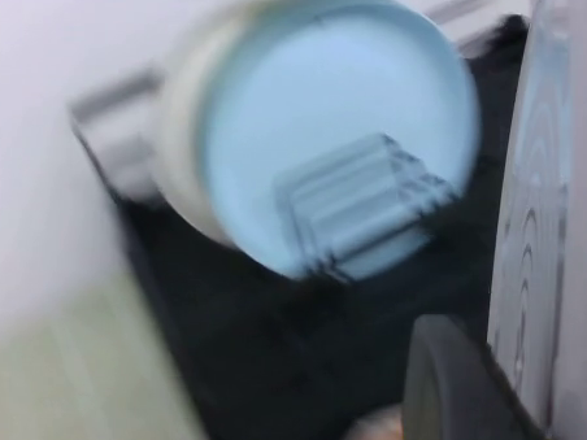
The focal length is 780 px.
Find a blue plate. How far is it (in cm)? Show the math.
Position in the image: (337, 70)
Edges: (205, 185), (457, 53)
Size in pixels = sqrt((457 - 205)^2 + (185 - 53)^2) = 284 px
Actual size ≈ 19.1 cm
Distance = focal length * actual size / size in pixels = 780 * 19.1 / 284 = 52.5 cm
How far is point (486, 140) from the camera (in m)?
0.653
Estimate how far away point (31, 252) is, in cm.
69.1
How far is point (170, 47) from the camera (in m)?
0.655
